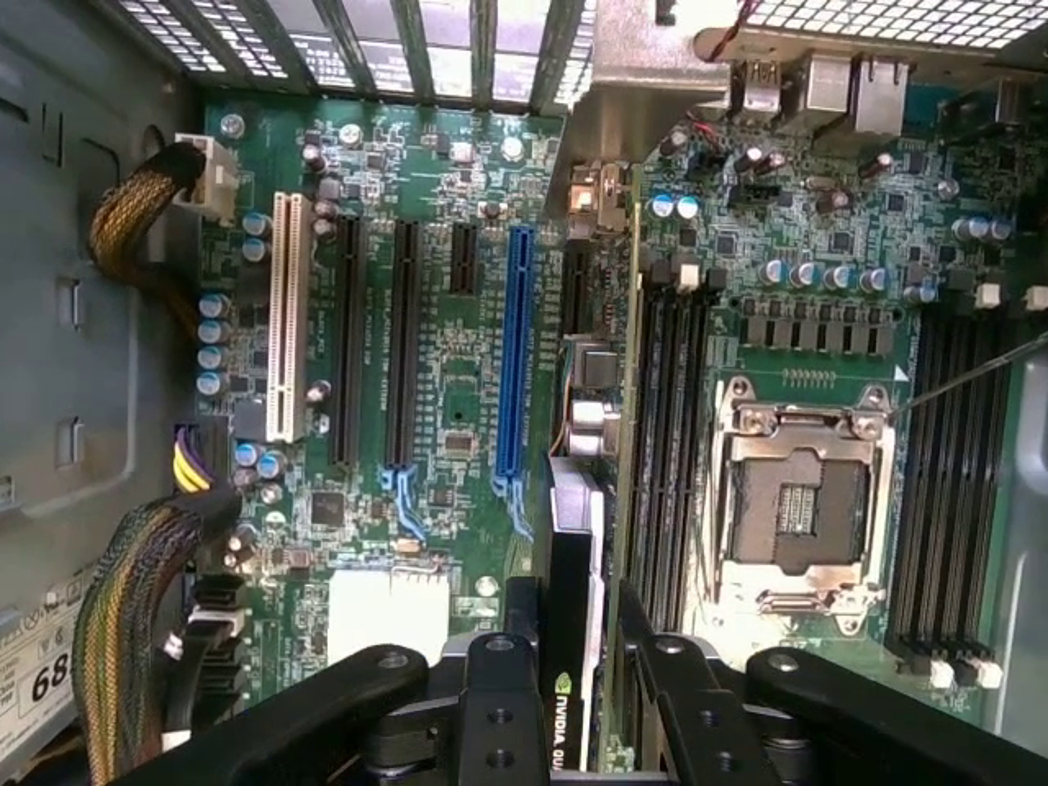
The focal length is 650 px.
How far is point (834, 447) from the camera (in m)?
0.250
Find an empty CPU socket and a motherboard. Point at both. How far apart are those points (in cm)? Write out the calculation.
Empty CPU socket: at (803, 500), depth ≈ 25.4 cm
Motherboard: at (444, 328), depth ≈ 23.9 cm
Offset in the image plane ≈ 15.4 cm
Depth offset = 25.4 - 23.9 = 1.5 cm
Distance = √(offset in the image plane² + depth offset²) = √(15.4² + 1.5²) = 15.5 cm
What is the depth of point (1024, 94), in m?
0.225
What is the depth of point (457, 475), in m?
0.244
